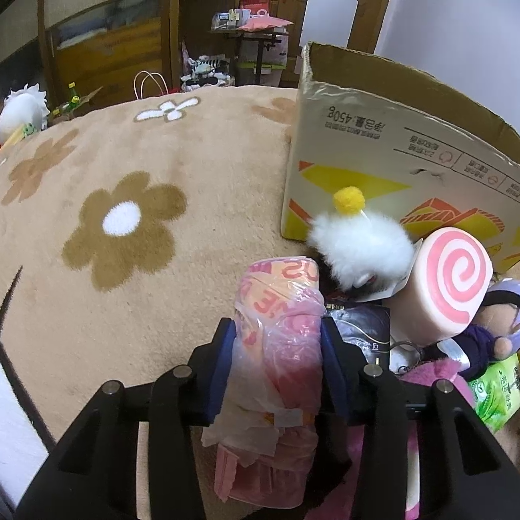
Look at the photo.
If an opening were sized for the yellow pompom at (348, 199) but the pink swirl roll cushion at (443, 293) needed to pass through, would it be too wide or too narrow? too narrow
When the white plush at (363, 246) is dragged toward the photo's centre, which side of it trails, right or left? right
Which would you need a smaller bag to carry, the yellow pompom or the pink swirl roll cushion at (443, 293)? the yellow pompom
